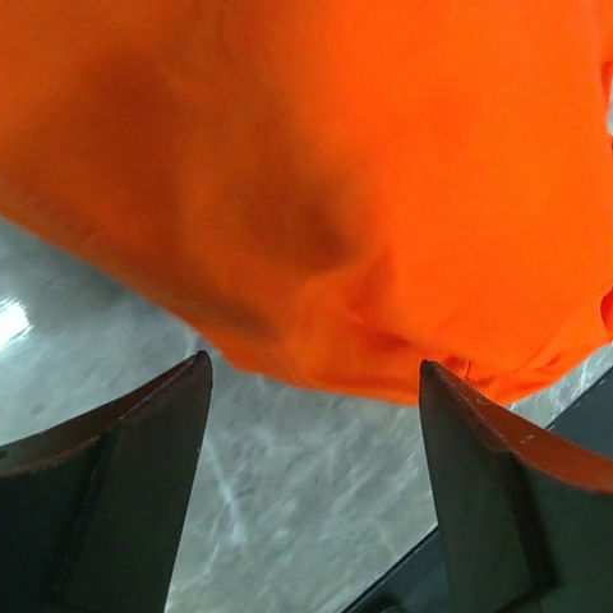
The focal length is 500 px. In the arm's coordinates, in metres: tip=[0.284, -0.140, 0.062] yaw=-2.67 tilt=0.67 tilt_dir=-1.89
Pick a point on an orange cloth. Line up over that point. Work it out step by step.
Orange cloth: at (312, 179)
Spot straight below the gripper: (271, 324)
Gap right in the picture ≈ 0.017 m
Gap up in the picture ≈ 0.049 m
Picture right, in the arm's axes = (cos(yaw), sin(yaw)) = (cos(-2.67), sin(-2.67)) = (-0.891, -0.454)
Picture up, in the arm's axes = (-sin(yaw), cos(yaw)) = (0.454, -0.891)
Move = gap right × picture right + gap up × picture up = 0.017 × (-0.891, -0.454) + 0.049 × (0.454, -0.891) = (0.007, -0.051) m
Target = tip + move = (0.284, -0.140) + (0.007, -0.051) = (0.291, -0.191) m
Distance to move = √(0.007² + (-0.051)²) = 0.051 m
Lined up before moving (within 0.02 m)? 0.051 ≥ 0.02, so no
